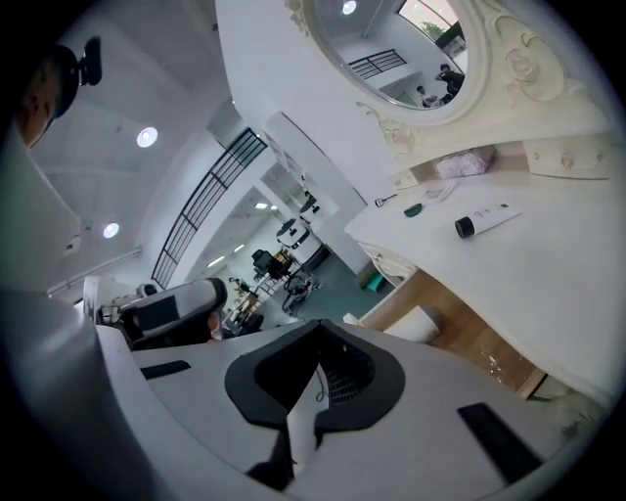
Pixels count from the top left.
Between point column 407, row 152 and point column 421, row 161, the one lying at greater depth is point column 407, row 152.
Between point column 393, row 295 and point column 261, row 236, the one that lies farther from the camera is point column 261, row 236.
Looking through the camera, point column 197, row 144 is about 278.0 centimetres away.
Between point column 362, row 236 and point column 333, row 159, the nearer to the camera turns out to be point column 362, row 236.
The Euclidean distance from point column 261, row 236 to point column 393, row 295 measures 447.3 centimetres.
